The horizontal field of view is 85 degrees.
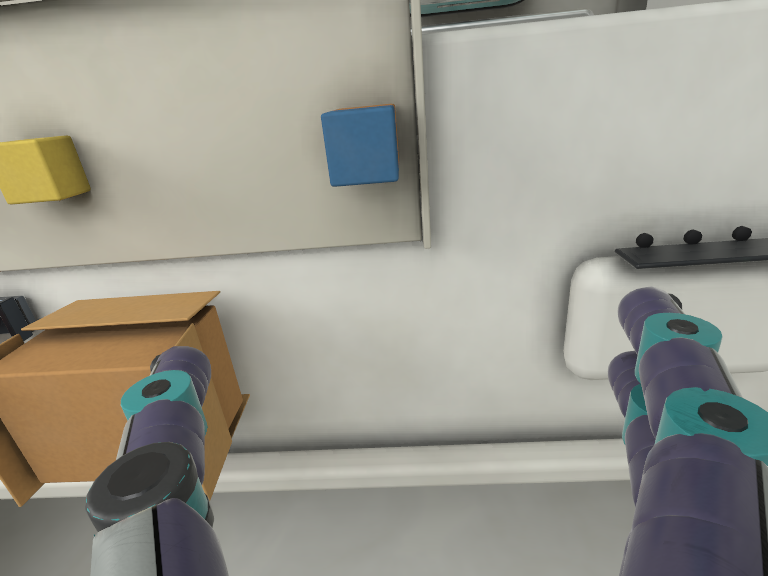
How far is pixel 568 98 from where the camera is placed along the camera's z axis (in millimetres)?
425

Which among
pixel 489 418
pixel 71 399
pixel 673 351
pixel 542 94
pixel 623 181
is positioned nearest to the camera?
pixel 673 351

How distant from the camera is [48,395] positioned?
0.386 metres

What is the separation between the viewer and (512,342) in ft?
1.813

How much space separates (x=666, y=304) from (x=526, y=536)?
1491mm

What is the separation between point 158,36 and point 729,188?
0.618 meters

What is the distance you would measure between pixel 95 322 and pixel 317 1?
385 millimetres

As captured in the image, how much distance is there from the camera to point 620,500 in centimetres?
139.1

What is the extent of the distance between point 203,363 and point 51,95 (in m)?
0.487

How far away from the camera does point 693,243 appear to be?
1.470 feet

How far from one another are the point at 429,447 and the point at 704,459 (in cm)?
58.6

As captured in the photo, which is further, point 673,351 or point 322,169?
point 322,169

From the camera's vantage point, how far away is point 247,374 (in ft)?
1.941

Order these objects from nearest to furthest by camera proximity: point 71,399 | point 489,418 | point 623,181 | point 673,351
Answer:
point 673,351 < point 71,399 < point 623,181 < point 489,418

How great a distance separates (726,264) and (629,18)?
0.271m

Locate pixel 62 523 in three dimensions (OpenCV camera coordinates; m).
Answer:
(-1.163, 0.852, 1.505)

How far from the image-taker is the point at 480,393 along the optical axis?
0.591 m

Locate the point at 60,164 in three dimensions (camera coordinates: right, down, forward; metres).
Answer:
(-0.336, -0.128, 0.432)

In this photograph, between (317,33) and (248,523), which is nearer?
(317,33)

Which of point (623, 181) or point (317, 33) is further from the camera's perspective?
point (623, 181)

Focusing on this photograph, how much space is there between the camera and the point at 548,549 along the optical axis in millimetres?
1268

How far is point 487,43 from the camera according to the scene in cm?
40.7

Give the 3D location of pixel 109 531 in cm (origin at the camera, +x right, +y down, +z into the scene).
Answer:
(-4.3, 3.8, 6.5)
